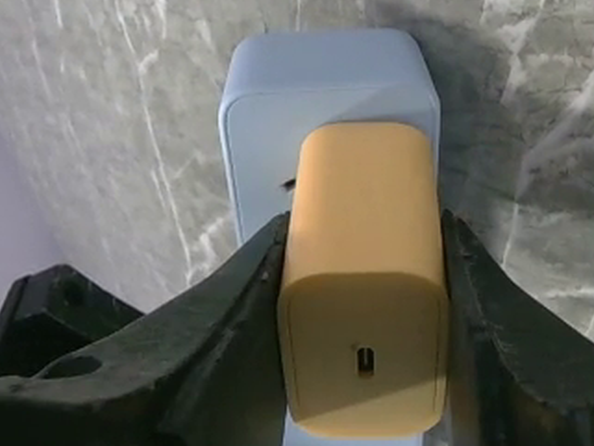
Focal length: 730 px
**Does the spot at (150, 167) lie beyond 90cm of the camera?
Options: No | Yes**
No

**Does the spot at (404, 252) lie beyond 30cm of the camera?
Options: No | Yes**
No

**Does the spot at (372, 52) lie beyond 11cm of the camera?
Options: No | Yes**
Yes

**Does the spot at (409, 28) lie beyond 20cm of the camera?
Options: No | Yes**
No

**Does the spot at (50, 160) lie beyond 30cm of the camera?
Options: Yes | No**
Yes

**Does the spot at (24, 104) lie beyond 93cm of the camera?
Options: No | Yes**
No

